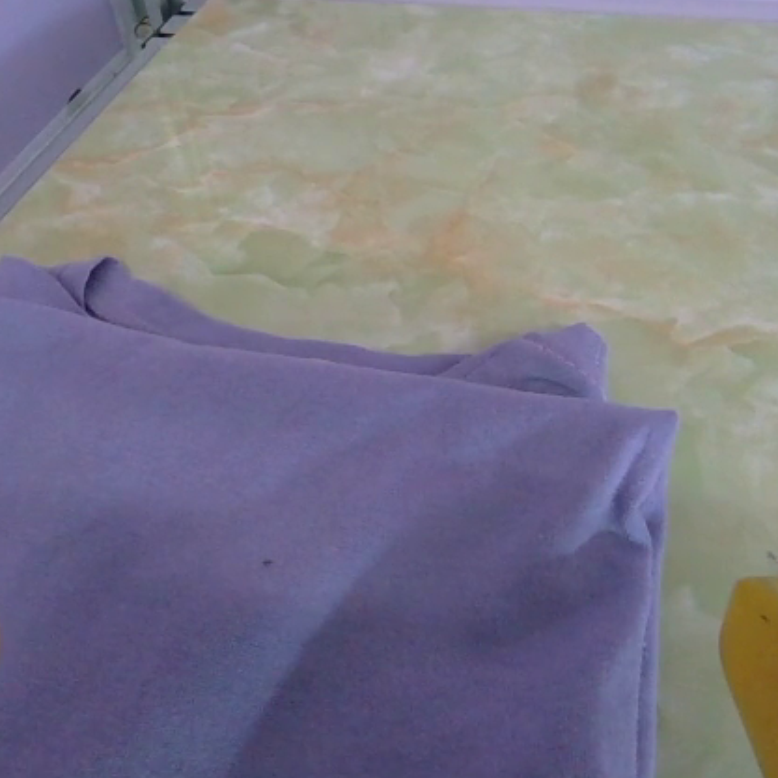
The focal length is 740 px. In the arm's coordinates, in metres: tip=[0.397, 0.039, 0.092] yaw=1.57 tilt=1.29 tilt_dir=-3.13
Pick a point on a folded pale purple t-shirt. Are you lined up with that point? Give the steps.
Folded pale purple t-shirt: at (217, 508)
Spot straight below the gripper: (369, 703)
Error right in the picture ≈ -0.033 m
Error up in the picture ≈ 0.039 m
Picture right, in the arm's axes = (cos(yaw), sin(yaw)) = (cos(1.57), sin(1.57)) = (0.001, 1.000)
Picture up, in the arm's axes = (-sin(yaw), cos(yaw)) = (-1.000, 0.001)
Move = error right × picture right + error up × picture up = -0.033 × (0.001, 1.000) + 0.039 × (-1.000, 0.001) = (-0.039, -0.033) m
New position = tip + move = (0.397, 0.039) + (-0.039, -0.033) = (0.358, 0.006) m
Length of the move = √((-0.039)² + (-0.033)²) = 0.051 m
Lined up (within 0.02 m)? 0.051 ≥ 0.02, so no
